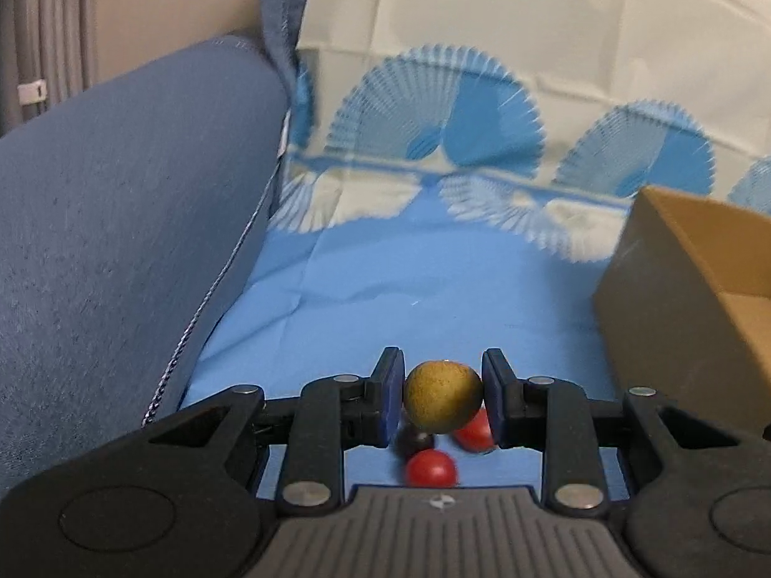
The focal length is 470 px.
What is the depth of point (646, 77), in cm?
57.0
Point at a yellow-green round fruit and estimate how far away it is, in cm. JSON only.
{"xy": [443, 391], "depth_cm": 13.9}
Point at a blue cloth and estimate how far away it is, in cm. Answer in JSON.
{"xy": [103, 220], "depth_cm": 20.1}
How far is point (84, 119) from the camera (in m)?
0.243
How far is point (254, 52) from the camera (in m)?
0.502
